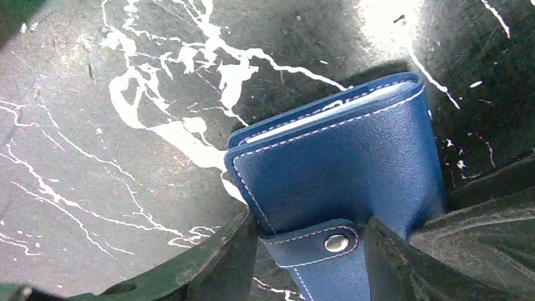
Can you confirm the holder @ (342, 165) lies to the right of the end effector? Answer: Yes.
